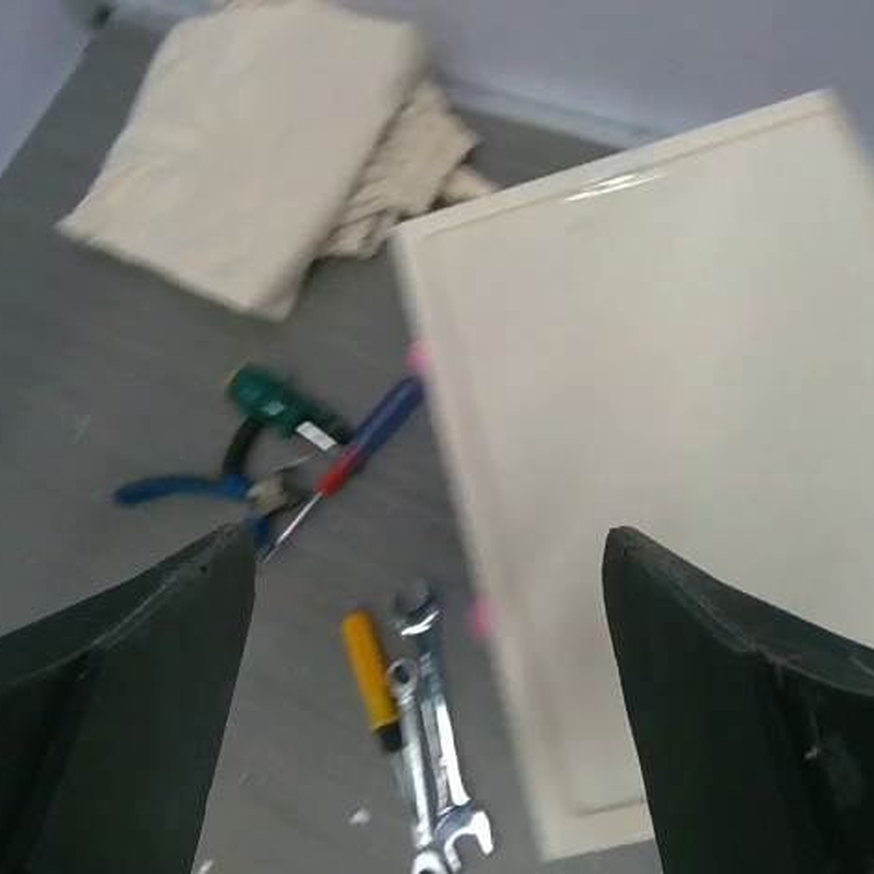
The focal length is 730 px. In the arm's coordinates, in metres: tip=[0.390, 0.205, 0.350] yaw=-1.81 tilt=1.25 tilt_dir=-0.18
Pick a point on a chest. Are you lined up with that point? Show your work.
Chest: pixel (687, 463)
Spot straight below the gripper: (484, 611)
Error right in the image ≈ 0.068 m
Error up in the image ≈ 0.045 m
Image right, in the arm's axes = (cos(yaw), sin(yaw)) = (cos(-1.81), sin(-1.81)) = (-0.237, -0.972)
Image up, in the arm's axes = (-sin(yaw), cos(yaw)) = (0.972, -0.237)
Move = error right * image right + error up * image up = 0.068 * (-0.237, -0.972) + 0.045 * (0.972, -0.237) = (0.028, -0.077) m
Goal = tip + move = (0.390, 0.205) + (0.028, -0.077) = (0.418, 0.128) m
Length of the move = sqrt(0.028^2 + (-0.077)^2) = 0.082 m
Lined up (within 0.02 m)? 0.082 >= 0.02, so no
